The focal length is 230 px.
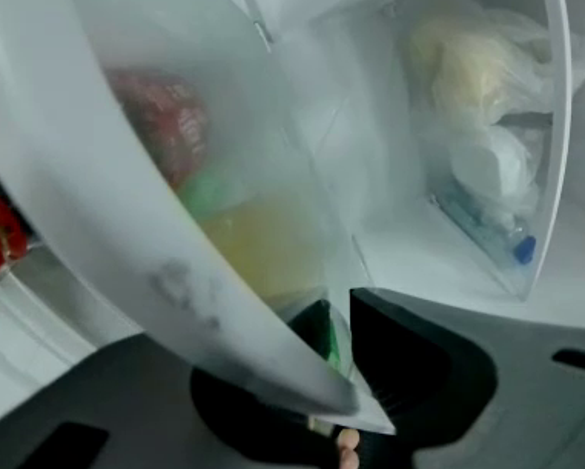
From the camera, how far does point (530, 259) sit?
0.23 metres

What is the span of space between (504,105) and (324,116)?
0.862 feet

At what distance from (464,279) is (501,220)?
10.8 centimetres

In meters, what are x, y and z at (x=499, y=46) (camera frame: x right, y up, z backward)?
(0.215, 0.191, -0.130)

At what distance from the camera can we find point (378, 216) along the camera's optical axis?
1.521 ft

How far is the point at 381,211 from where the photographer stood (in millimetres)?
457

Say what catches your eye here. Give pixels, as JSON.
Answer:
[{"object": "shelf", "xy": [79, 174]}]

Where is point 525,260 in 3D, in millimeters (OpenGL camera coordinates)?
(320, -57, -233)

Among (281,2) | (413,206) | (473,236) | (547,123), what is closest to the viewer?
(281,2)

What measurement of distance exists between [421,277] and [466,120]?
0.25 meters

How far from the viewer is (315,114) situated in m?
0.34

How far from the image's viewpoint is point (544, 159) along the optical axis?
0.18 meters

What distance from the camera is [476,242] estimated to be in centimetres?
31.5

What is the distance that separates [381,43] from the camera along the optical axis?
0.873 feet

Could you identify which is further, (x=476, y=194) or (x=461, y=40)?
(x=476, y=194)

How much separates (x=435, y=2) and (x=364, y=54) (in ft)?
0.44

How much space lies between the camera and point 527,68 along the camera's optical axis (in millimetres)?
136

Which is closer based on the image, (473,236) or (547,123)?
(547,123)
